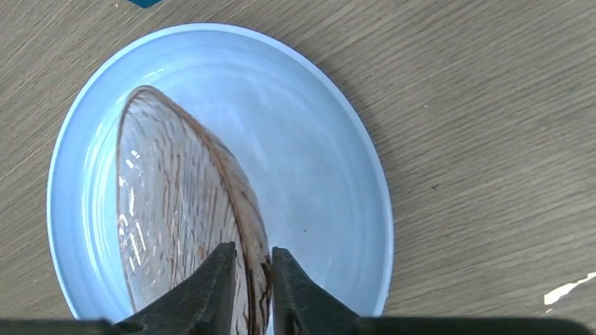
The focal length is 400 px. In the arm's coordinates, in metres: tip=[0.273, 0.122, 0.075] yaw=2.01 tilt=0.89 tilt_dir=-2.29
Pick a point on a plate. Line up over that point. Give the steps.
Plate: at (252, 89)
Spot straight below the gripper: (250, 256)
Gap right in the picture: about -0.026 m
Gap up in the picture: about 0.073 m
Picture right, in the arm's axes = (cos(yaw), sin(yaw)) = (cos(2.01), sin(2.01)) = (-0.425, 0.905)
Picture up, in the arm's axes = (-sin(yaw), cos(yaw)) = (-0.905, -0.425)
Move = gap right * picture right + gap up * picture up = -0.026 * (-0.425, 0.905) + 0.073 * (-0.905, -0.425) = (-0.055, -0.055) m
Goal = tip + move = (0.273, 0.122) + (-0.055, -0.055) = (0.218, 0.067) m
Distance to move = sqrt((-0.055)^2 + (-0.055)^2) = 0.078 m
Lined up already (within 0.02 m)? 0.078 >= 0.02, so no
